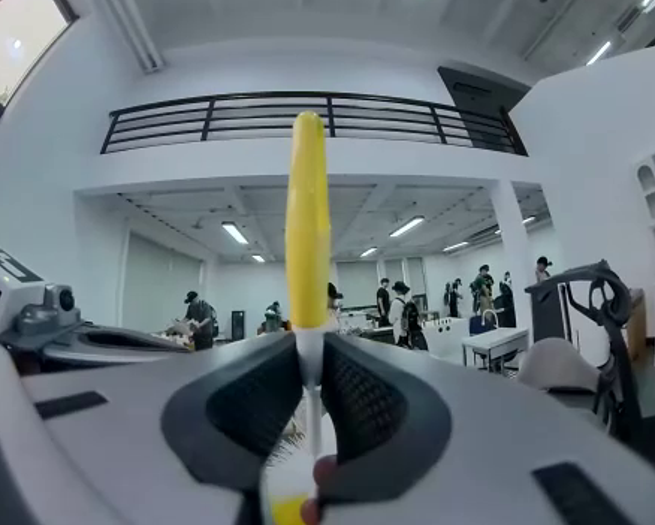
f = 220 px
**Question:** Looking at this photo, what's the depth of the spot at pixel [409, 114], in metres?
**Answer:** Roughly 2.562 metres.

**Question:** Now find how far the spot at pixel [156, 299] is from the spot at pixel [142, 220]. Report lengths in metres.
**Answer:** It's about 1.683 metres.

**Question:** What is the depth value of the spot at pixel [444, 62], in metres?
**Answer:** 2.818 metres.

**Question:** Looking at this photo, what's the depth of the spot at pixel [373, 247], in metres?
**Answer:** That's 5.666 metres.

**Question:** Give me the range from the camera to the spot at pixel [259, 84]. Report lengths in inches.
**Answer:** 98.0 inches, roughly.

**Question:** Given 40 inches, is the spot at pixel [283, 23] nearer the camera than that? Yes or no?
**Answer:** No

